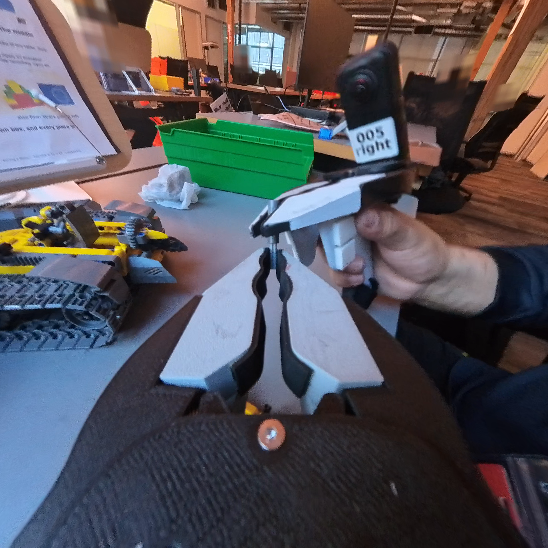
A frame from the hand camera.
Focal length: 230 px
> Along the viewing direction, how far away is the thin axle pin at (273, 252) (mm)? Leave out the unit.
134
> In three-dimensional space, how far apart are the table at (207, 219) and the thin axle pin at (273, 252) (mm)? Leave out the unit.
282
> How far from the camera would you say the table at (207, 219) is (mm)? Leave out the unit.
382
